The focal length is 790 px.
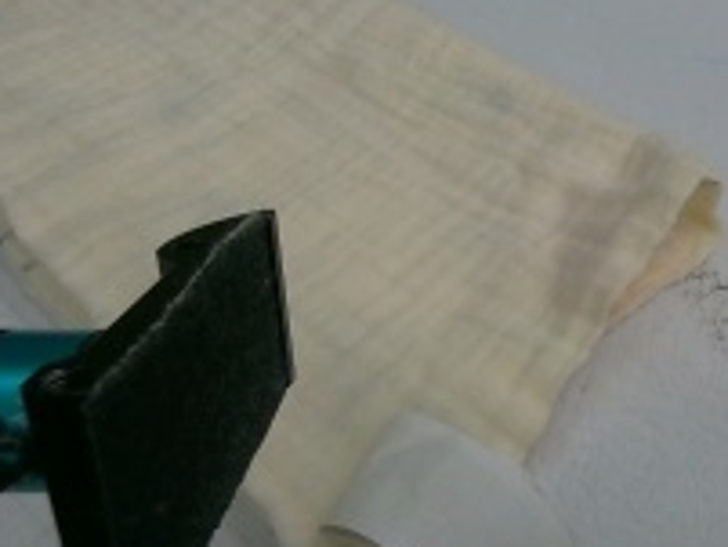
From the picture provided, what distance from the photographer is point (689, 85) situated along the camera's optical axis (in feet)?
0.796

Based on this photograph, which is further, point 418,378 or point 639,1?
point 639,1

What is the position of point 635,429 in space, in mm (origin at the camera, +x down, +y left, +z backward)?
(35, -60, -169)

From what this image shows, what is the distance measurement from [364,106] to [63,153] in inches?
3.49

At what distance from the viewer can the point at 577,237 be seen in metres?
0.192

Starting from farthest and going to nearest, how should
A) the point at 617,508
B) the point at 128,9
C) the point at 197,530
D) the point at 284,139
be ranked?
the point at 128,9 > the point at 284,139 > the point at 617,508 > the point at 197,530

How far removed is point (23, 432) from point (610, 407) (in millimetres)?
130

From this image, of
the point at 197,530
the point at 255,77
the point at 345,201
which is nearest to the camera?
the point at 197,530

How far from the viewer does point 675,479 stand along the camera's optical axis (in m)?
0.161

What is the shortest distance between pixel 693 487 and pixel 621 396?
2.6cm

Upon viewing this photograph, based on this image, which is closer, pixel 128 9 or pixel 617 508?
pixel 617 508

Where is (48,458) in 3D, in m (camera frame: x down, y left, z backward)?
(0.014, 0.024, -0.068)

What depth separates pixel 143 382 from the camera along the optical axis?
0.074 metres

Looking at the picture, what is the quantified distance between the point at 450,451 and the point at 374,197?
0.287 ft

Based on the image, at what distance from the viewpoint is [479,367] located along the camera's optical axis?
0.182 meters

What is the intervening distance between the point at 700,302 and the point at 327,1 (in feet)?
0.540

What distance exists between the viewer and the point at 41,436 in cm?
6.8

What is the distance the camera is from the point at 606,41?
263 millimetres

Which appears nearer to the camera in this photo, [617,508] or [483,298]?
[617,508]

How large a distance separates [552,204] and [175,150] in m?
0.114

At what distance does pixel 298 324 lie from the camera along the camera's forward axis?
0.200 m

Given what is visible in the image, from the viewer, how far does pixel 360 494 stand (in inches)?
6.17

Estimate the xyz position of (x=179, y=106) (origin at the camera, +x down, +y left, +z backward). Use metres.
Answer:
(-0.053, 0.057, -0.262)
